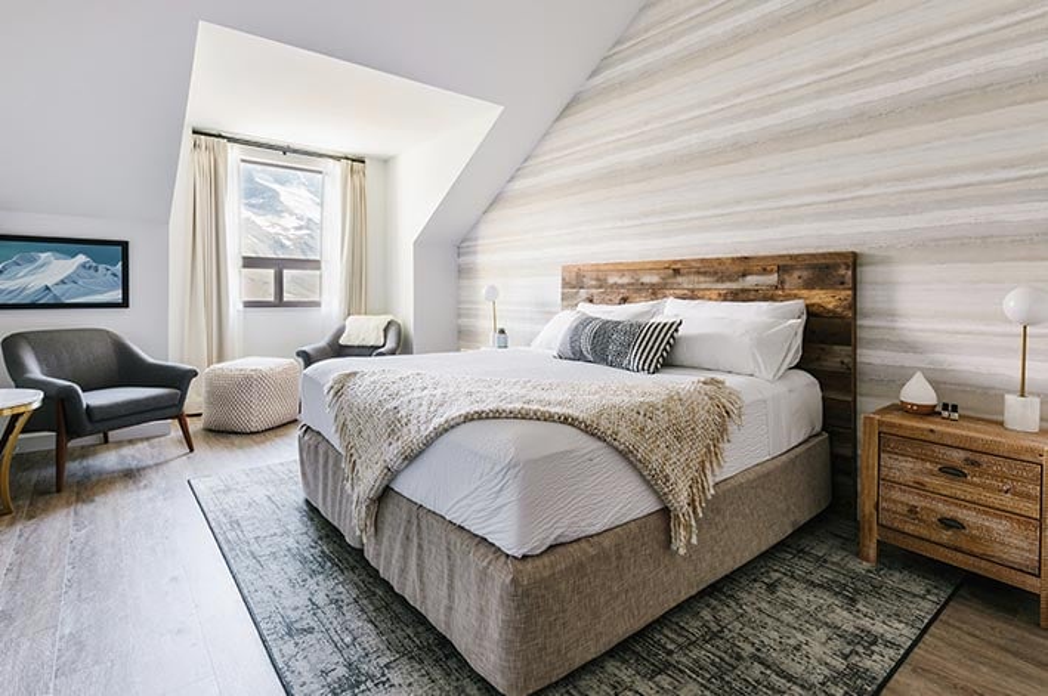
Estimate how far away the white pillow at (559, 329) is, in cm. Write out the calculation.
Endpoints: (569, 309), (542, 350)
True span ≈ 33.6 cm
Span in pixels = √((569 - 542)² + (350 - 309)²) = 49 px
Focal length ≈ 550 px
Distance from the camera = focal length · true span / span in pixels = 550 · 33.6 / 49 = 377.1 cm
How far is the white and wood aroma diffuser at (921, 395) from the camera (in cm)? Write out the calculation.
Endpoints: (919, 370), (919, 414)
True span ≈ 18.2 cm
Span in pixels = 414 - 370 = 44 px
Distance from the camera = focal length · true span / span in pixels = 550 · 18.2 / 44 = 227.5 cm
